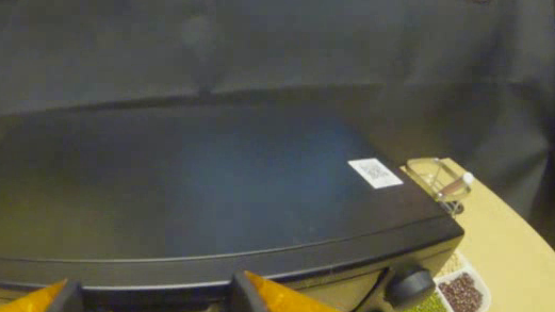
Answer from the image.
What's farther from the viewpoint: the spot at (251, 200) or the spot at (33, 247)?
the spot at (251, 200)
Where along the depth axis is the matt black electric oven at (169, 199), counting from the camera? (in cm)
21 centimetres
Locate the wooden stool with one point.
can't see any wooden stool
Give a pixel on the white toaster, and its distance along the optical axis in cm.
no white toaster visible
